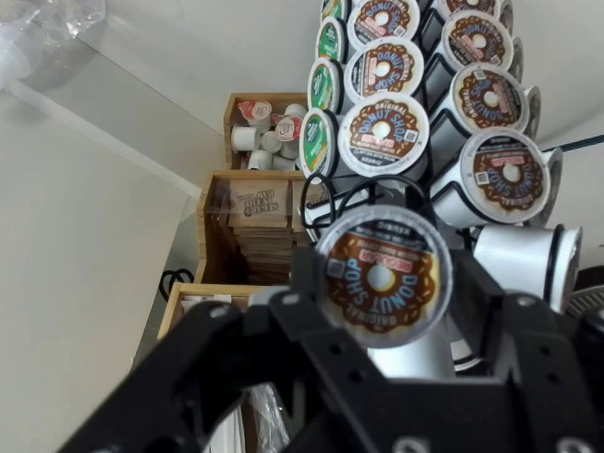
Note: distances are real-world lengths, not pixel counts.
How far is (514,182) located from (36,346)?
1.346 ft

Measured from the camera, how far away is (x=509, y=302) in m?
0.126

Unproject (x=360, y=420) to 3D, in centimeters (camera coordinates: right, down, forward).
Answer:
(0.9, 3.1, 7.4)

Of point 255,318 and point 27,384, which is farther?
point 27,384

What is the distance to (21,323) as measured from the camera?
40.9cm

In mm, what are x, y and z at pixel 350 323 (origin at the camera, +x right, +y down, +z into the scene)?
(17, 34, 160)

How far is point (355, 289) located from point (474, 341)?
0.041 meters

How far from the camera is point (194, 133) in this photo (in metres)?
0.601

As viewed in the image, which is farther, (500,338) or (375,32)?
(375,32)

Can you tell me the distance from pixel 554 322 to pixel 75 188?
1.582 feet

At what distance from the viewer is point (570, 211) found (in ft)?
2.205

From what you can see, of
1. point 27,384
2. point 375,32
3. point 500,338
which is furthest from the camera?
point 27,384

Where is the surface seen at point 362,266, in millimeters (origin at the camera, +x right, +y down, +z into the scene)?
(21, 14, 161)

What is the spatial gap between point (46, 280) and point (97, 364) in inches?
3.69

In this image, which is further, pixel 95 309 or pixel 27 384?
pixel 95 309

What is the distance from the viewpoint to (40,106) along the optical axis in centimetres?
48.5

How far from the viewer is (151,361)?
97mm

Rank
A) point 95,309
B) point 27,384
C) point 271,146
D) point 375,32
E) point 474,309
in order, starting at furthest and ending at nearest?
1. point 271,146
2. point 95,309
3. point 27,384
4. point 375,32
5. point 474,309

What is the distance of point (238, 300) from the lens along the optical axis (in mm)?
413

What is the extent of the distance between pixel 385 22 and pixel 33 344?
1.285 ft

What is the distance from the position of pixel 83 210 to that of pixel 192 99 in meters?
0.202

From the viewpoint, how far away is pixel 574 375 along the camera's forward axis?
90 mm

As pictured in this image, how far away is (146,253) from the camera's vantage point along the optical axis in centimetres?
51.5
